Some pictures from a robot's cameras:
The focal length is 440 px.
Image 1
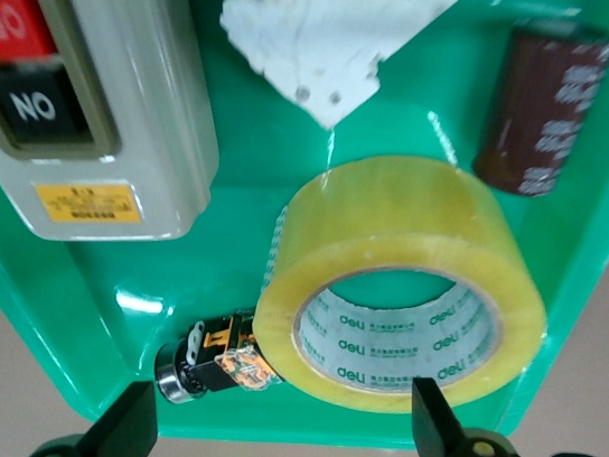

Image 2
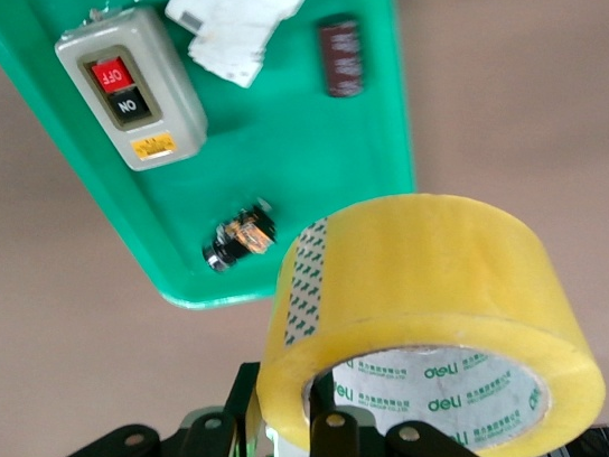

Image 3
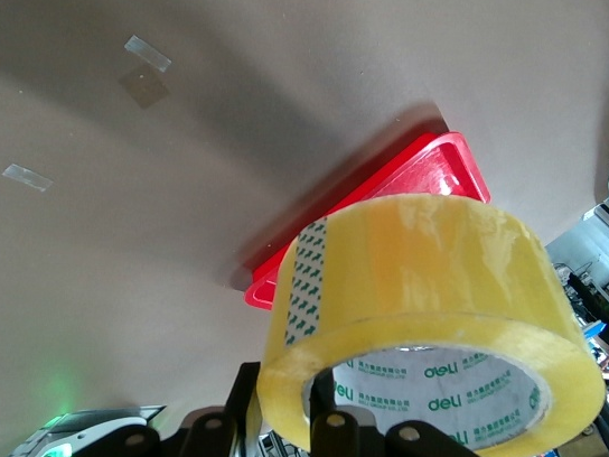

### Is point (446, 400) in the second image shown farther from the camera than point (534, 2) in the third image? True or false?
false

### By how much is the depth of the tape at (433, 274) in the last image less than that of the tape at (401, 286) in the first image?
0.11 m

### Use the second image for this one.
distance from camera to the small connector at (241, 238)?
0.40 m

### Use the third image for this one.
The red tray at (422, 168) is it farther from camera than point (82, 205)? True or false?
true

